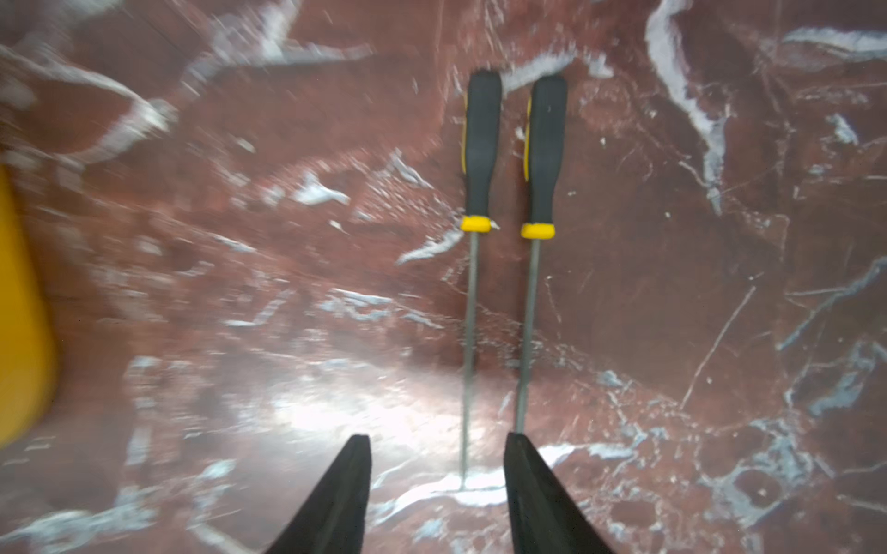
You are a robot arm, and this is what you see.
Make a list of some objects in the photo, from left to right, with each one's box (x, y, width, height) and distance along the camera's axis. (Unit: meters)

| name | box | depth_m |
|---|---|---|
| black and yellow screwdriver | [460, 71, 42, 417] | 0.127 |
| yellow plastic object | [461, 216, 31, 17] | 0.132 |
| black and yellow screwdriver | [515, 75, 52, 358] | 0.126 |
| yellow plastic object | [521, 223, 34, 17] | 0.129 |

